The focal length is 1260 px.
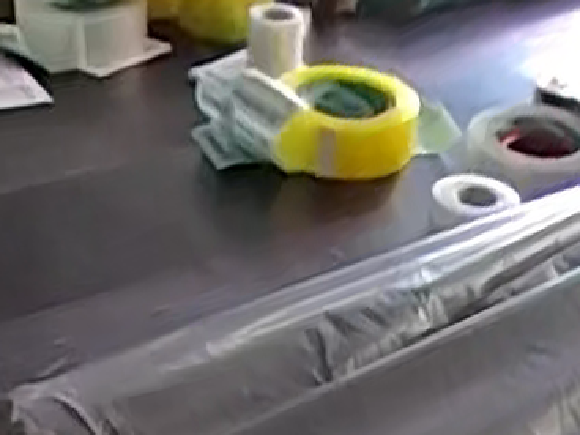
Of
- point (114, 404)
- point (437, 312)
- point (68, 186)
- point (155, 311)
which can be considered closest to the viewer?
point (114, 404)

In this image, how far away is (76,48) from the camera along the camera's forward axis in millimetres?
1395

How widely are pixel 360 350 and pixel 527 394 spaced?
93 millimetres

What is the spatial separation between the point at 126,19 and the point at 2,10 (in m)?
0.151

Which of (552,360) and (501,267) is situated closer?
(552,360)

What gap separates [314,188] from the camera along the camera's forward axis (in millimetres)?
1068

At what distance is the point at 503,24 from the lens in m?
1.470

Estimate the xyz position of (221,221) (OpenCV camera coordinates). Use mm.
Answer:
(-58, 4, 1076)

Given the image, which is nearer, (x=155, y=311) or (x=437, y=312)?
(x=437, y=312)

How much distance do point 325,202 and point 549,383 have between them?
448 mm

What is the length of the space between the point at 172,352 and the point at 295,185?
40.7cm

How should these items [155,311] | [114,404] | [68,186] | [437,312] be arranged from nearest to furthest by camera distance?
[114,404]
[437,312]
[155,311]
[68,186]

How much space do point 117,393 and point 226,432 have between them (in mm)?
60

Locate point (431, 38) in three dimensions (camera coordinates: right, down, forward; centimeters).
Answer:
(15.9, -20.1, 143.5)

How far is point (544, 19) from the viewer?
1.494 m

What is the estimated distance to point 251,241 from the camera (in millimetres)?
1066

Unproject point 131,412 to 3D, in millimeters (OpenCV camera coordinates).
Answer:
(-78, 96, 620)

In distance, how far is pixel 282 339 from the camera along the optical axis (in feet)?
2.193

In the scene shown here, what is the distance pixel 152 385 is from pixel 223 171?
0.446 meters

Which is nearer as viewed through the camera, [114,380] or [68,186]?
[114,380]

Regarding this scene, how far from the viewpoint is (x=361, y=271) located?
2.379 feet

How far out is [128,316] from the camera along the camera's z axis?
0.866 m

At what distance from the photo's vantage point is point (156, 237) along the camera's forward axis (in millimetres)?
1056
